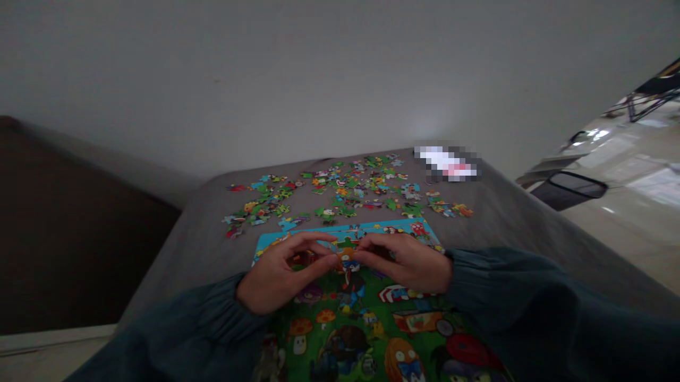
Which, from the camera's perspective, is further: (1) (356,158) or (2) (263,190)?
(1) (356,158)

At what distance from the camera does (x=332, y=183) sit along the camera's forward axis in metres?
0.398

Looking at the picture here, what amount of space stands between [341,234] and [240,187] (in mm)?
282

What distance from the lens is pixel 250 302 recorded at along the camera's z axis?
0.536ft

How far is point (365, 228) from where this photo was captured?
30.6 cm

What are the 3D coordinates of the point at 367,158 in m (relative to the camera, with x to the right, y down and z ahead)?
(0.062, -0.122, 0.464)

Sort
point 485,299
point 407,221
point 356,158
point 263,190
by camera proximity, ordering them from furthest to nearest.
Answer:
point 356,158 → point 263,190 → point 407,221 → point 485,299

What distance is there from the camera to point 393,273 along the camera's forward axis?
0.187m

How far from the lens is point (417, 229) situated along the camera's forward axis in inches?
11.71

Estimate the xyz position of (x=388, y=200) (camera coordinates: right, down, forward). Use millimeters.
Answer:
(89, 24, 352)

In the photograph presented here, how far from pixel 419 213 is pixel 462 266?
158 millimetres

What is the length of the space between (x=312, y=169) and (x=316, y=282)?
314 mm

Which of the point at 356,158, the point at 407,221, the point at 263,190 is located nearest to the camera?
the point at 407,221

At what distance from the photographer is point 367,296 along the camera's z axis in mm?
225

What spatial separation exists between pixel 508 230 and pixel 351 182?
307 mm

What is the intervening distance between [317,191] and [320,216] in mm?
83

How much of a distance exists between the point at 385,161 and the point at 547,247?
35.3 cm

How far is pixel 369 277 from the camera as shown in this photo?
9.61 inches

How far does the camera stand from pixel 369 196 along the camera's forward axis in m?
0.362

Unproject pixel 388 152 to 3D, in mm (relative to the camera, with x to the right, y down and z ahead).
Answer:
(121, -144, 471)

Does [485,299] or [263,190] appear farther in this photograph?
[263,190]

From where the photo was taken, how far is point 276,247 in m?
0.191
